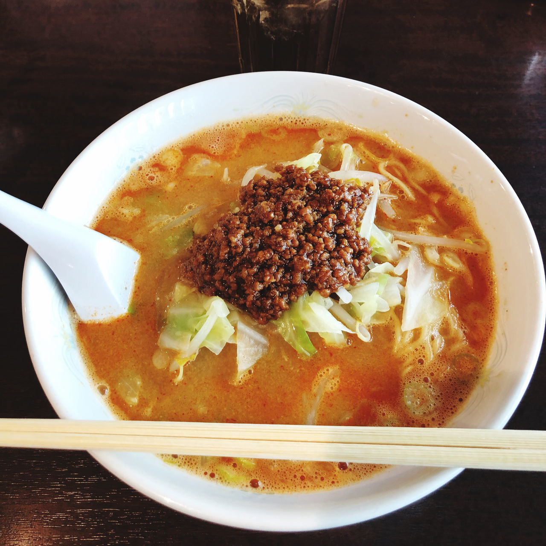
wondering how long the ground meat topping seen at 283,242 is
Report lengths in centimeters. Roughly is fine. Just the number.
8
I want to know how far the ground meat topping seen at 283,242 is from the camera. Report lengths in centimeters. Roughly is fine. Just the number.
22
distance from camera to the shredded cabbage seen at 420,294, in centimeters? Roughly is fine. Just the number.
25
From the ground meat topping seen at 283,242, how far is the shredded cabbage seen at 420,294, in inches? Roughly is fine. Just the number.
3
